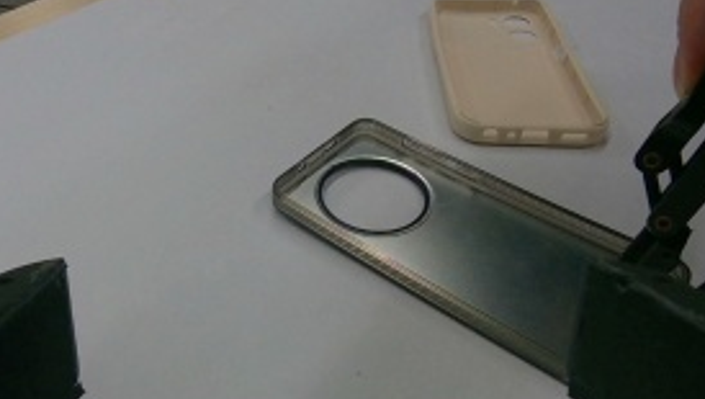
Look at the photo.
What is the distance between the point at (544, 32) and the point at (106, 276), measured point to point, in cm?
33.5 cm.
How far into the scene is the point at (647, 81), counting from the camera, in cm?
37.6 cm.
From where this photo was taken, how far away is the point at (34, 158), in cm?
28.6 cm.
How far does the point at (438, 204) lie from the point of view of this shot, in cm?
27.8 cm.
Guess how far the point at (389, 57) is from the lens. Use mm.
387 mm.
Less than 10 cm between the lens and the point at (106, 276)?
No.
